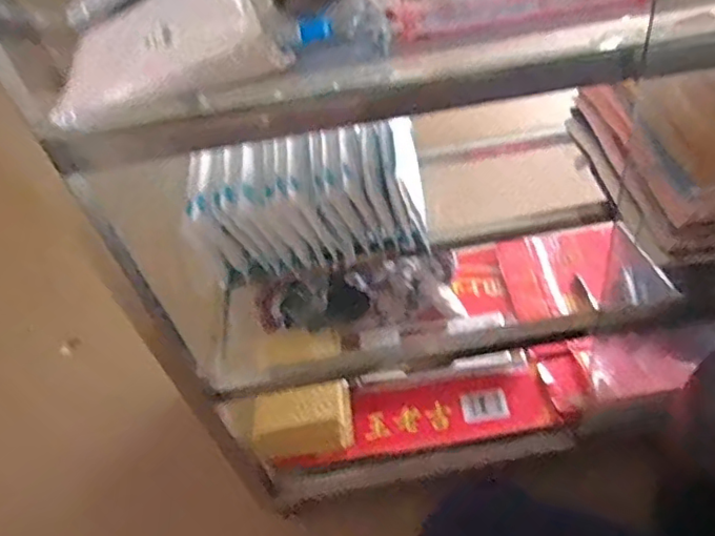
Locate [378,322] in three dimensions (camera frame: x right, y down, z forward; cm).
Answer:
(3.8, 9.6, 110.6)

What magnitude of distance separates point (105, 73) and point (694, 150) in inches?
24.24

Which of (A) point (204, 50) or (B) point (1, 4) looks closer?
(A) point (204, 50)

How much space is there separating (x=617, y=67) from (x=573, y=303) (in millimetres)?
651

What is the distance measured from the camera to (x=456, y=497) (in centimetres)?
53.6

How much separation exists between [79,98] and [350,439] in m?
0.612

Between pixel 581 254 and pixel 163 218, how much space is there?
28.59 inches

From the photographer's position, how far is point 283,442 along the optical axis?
0.943 meters

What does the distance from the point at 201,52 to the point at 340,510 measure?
738mm

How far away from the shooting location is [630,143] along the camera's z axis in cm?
77.9

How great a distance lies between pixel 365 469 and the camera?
0.961 metres

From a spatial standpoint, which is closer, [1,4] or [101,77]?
[101,77]

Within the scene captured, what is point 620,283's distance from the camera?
1.065 m

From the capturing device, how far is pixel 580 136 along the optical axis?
0.917m

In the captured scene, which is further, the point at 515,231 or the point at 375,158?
the point at 515,231

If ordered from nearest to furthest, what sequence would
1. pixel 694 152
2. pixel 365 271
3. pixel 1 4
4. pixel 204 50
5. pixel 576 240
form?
pixel 204 50 < pixel 1 4 < pixel 694 152 < pixel 365 271 < pixel 576 240

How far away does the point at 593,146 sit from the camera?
88.1 centimetres

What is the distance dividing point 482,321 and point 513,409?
168 mm

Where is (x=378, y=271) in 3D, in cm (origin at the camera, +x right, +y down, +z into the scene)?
(3.6, 0.7, 103.9)

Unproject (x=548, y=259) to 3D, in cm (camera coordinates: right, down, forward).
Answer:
(35.9, -1.6, 115.2)

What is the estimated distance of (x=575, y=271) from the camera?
111.6 centimetres

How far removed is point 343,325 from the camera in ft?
3.608

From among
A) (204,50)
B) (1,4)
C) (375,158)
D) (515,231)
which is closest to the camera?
(204,50)
